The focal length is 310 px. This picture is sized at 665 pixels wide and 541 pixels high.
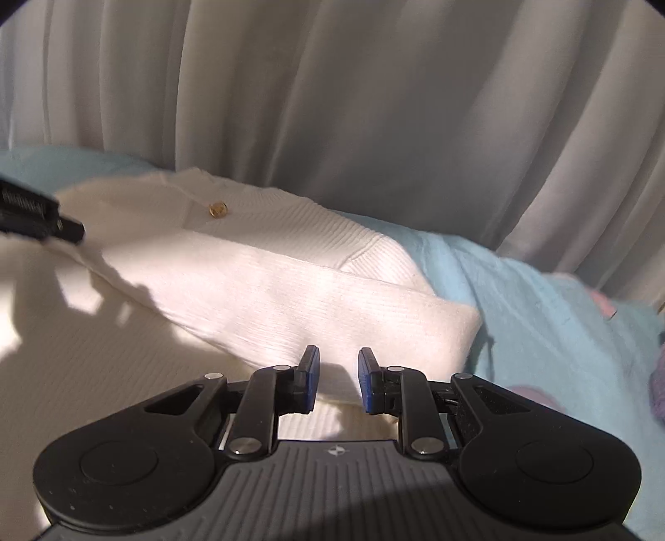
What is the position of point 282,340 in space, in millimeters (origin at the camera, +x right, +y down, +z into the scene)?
(-31, 36, 178)

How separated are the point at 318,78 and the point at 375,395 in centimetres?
35.5

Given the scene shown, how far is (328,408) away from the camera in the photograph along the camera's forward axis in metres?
0.15

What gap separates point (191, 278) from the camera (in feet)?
0.65

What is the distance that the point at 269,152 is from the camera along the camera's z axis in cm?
39.6

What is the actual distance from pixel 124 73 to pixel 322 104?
1.025 feet

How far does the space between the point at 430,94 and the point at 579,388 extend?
0.35 meters

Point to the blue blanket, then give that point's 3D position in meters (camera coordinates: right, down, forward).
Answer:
(540,316), at (0.202, 0.036, 0.256)

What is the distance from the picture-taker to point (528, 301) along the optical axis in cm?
26.9

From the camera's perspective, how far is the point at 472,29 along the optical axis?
0.783ft

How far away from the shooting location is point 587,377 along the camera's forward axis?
0.20 m

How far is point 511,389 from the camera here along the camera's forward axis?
0.19m

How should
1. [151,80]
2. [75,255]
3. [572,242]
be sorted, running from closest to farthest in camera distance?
[75,255]
[151,80]
[572,242]

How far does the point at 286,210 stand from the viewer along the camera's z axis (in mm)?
290

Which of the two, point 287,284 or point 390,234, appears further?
point 390,234

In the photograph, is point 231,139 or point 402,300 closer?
point 402,300

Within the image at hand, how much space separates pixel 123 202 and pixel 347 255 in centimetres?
22.1

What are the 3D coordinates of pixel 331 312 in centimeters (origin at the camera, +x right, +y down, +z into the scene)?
(-0.3, 2.1, 19.5)
